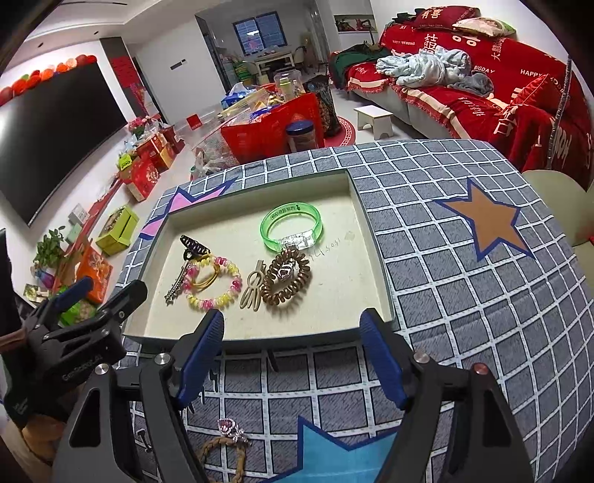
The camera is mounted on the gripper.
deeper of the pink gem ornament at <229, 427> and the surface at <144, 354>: The surface at <144, 354>
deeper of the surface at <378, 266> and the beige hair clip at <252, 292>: The beige hair clip at <252, 292>
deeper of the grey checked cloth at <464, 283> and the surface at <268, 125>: The surface at <268, 125>
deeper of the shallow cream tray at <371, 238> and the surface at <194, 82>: The surface at <194, 82>
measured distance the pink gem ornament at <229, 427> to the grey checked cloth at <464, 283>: 26.1 cm
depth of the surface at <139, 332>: 23.1 cm
